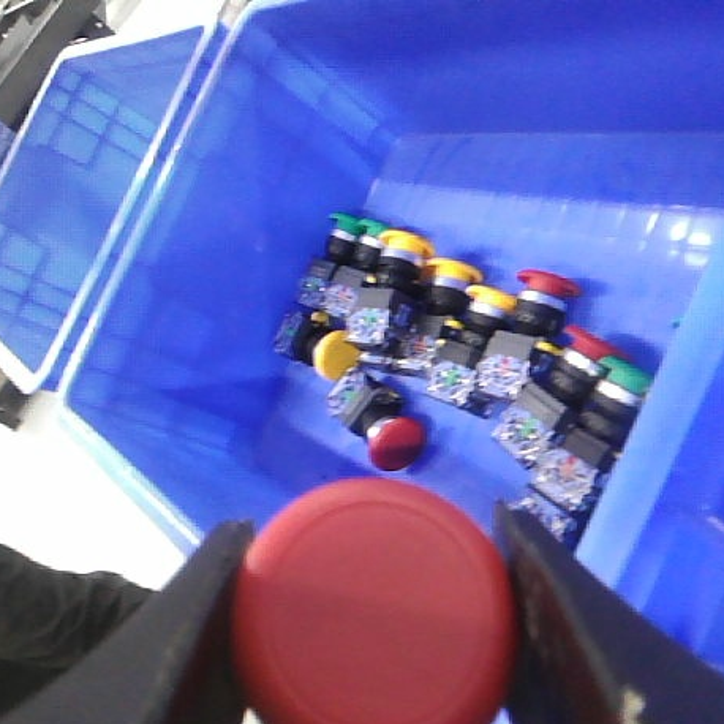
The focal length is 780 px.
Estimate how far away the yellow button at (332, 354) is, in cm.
56.5
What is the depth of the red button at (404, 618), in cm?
9.7
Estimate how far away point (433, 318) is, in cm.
49.4
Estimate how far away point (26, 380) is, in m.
0.597
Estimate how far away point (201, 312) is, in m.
0.574
